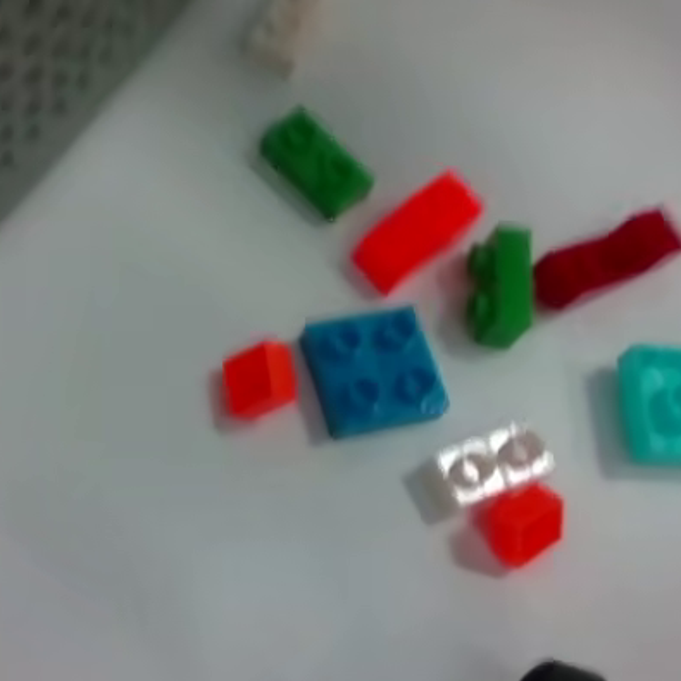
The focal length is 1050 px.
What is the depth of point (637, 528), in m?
0.281
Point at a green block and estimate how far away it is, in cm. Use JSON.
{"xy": [300, 150], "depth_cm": 29.5}
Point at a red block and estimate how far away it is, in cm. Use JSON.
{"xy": [438, 214], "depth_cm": 28.5}
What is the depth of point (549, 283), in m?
0.293
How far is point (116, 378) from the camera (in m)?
0.270
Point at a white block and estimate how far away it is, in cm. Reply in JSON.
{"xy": [278, 38], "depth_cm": 30.8}
